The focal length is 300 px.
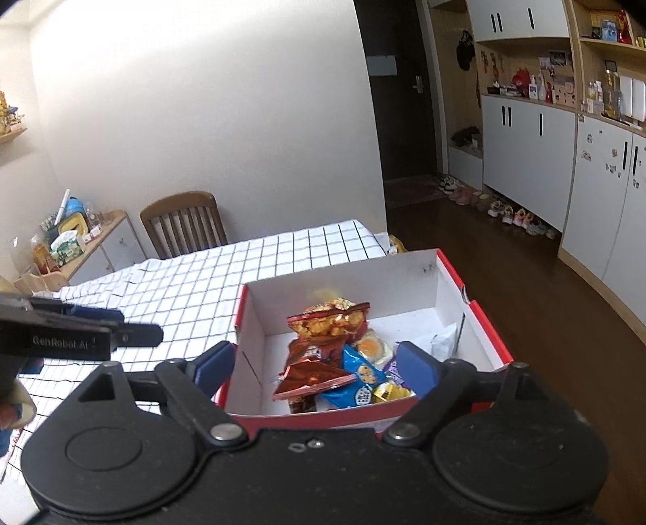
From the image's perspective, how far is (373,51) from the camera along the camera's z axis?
7.125 ft

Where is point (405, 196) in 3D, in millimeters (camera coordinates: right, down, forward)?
(794, -718, 2552)

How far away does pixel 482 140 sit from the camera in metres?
2.065

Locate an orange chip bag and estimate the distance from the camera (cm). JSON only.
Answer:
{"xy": [331, 323], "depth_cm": 36.3}

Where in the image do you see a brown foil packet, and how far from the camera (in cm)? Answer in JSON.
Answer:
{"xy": [311, 376], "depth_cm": 28.9}

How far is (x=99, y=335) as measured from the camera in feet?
0.470

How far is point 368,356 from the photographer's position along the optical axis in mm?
349

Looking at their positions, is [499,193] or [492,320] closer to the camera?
[492,320]

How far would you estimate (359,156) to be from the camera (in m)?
1.269

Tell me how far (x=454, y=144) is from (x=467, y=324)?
2832 mm

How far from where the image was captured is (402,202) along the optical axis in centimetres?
247.8

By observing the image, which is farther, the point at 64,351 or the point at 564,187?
the point at 564,187

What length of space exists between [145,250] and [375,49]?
8.348 feet

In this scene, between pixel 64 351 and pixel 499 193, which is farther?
pixel 499 193

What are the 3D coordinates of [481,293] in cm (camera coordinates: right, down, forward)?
(87.1, 9.1, 143.3)

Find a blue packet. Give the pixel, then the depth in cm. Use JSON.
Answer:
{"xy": [361, 382], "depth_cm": 29.7}

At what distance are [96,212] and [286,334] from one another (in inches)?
53.22

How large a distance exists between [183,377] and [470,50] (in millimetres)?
3124

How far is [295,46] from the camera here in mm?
962

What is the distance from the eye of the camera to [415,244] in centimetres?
193.1
